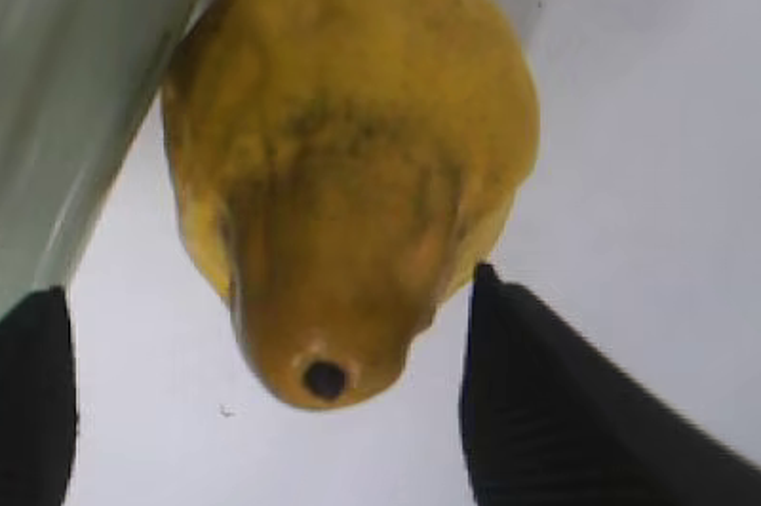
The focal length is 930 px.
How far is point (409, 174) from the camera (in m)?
0.142
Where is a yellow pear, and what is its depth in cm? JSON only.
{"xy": [351, 115], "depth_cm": 14.5}
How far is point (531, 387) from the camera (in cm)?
9.7
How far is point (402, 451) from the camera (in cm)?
23.3
